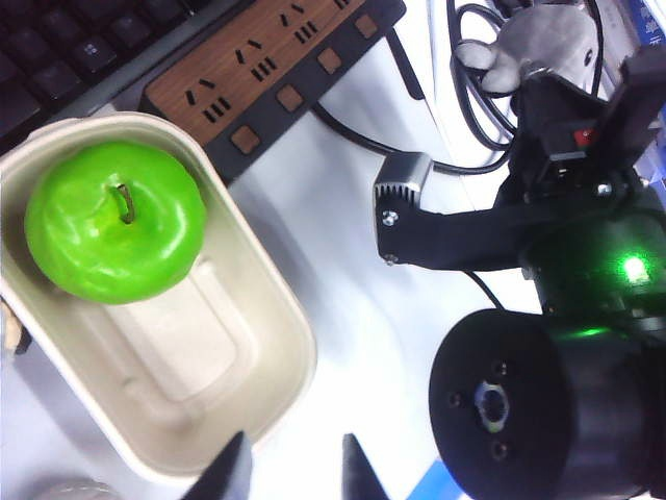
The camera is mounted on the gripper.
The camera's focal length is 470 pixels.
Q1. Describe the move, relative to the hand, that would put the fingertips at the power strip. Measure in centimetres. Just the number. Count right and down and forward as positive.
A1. -4.5, -3.4, +24.4

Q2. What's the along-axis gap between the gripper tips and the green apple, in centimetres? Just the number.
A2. 13.1

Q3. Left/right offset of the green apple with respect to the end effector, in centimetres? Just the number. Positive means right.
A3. -9.4

